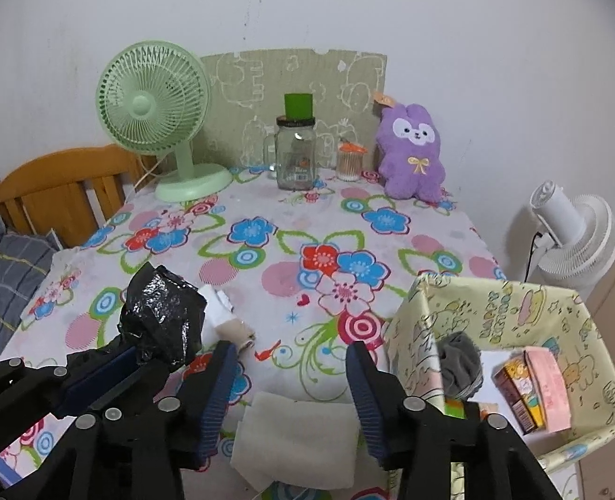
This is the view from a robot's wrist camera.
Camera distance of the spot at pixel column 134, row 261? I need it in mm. About 374 mm
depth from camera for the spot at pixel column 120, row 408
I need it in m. About 0.083 m
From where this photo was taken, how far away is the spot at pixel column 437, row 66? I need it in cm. About 50.0 cm
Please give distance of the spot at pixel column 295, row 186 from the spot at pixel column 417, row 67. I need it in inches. About 15.3 in
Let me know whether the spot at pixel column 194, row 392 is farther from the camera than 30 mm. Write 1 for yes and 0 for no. 1
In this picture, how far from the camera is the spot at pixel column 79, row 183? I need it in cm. About 67.0 cm
